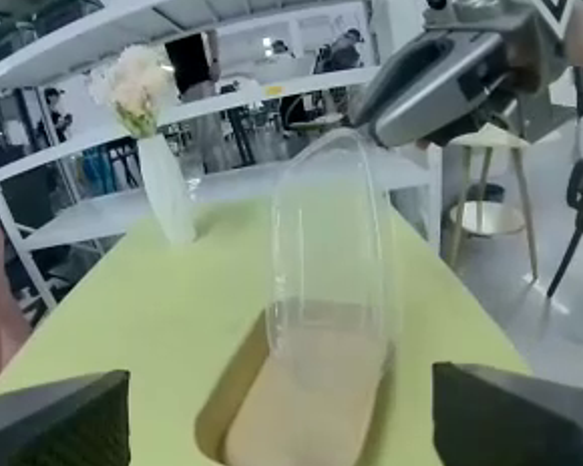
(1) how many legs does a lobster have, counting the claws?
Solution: Ten, since the claws count as one of its five pairs of legs.
(2) Does the tray at pixel <212, 432> fall at a range of less than 8 centimetres from the camera? Yes or no?
Solution: no
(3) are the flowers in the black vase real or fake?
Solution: The vase is white, not black, and I can't tell if the flowers are real.
(4) Estimate the camera's range to pixel <449, 157>. (Unit: centimeters)
Solution: 163.8 centimetres
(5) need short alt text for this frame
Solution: Robot workspace with a yellow-green tabletop and shelving
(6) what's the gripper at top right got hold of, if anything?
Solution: a clear plastic lid
